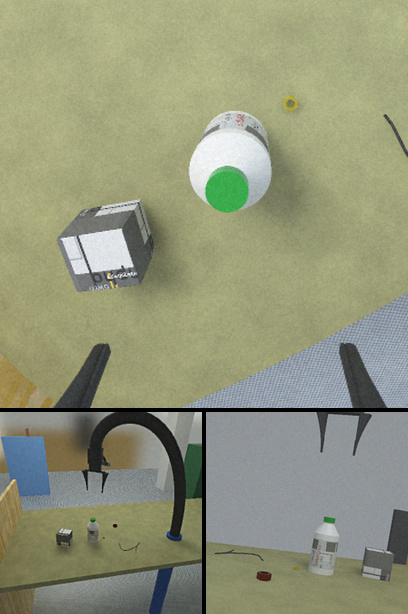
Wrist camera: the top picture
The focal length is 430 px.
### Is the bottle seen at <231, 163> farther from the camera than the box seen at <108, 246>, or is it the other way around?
The box is the farther one.

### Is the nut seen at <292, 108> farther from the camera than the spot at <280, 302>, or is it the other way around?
The spot at <280, 302> is the farther one.

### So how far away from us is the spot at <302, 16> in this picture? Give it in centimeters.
Its depth is about 36.7 cm.

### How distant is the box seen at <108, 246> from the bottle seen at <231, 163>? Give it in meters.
Best guess: 0.161 m.

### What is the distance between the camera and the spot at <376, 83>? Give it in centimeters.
I'd say 38.2 cm.

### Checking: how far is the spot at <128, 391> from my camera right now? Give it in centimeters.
Around 57.5 cm.

